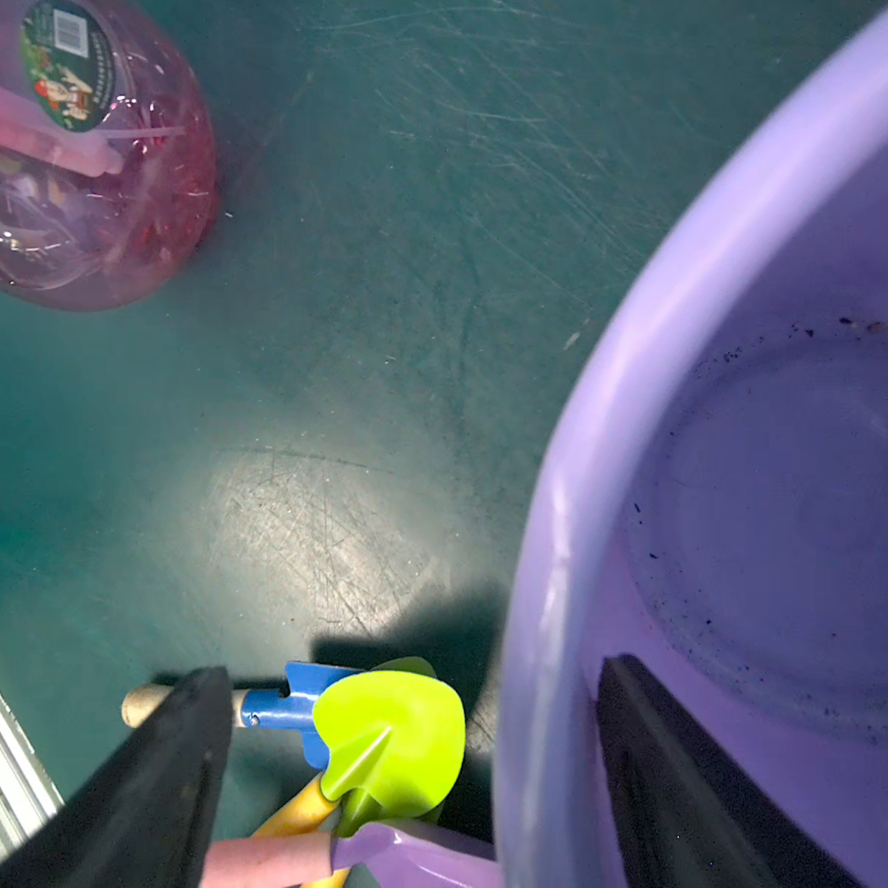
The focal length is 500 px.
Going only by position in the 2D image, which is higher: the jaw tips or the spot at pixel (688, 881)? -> the jaw tips
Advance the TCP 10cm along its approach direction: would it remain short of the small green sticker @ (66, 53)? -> yes
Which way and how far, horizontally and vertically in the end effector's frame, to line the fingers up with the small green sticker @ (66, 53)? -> 4.9in to the left / 4.7in up
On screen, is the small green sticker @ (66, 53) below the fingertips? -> no
